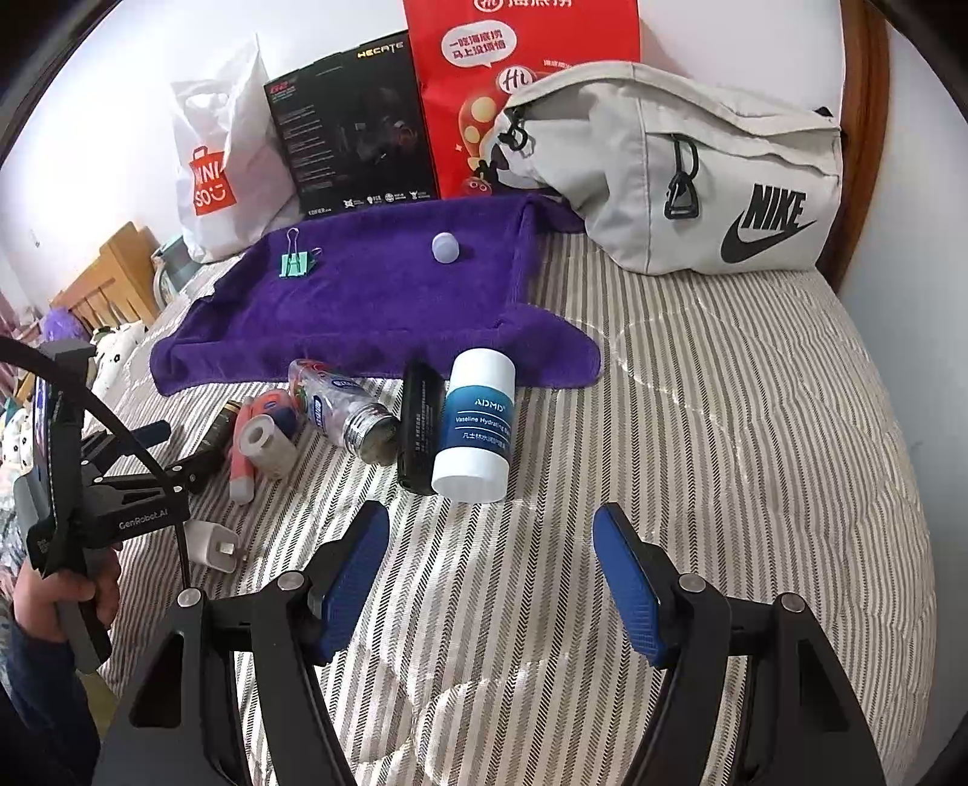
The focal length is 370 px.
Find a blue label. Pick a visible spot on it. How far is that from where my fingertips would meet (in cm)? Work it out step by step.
Where the fingertips would meet: pixel (494, 513), depth ~ 12.9 cm
Blue label: pixel (478, 413), depth ~ 17.6 cm
Forward = object depth - fingertip depth = 17.6 - 12.9 = 4.7 cm
Right of the fingertips ~ -0.7 cm
Down from the fingertips ~ -3.5 cm
Distance = sqrt(forward**2 + right**2 + down**2) = sqrt(4.7**2 + (-0.7)**2 + (-3.5)**2) = 5.9 cm
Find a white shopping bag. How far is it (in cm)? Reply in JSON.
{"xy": [233, 187], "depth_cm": 33.6}
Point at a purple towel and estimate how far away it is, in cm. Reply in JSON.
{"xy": [378, 304], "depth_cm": 28.8}
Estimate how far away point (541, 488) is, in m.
0.186
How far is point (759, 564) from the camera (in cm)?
14.2
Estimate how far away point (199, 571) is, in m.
0.166
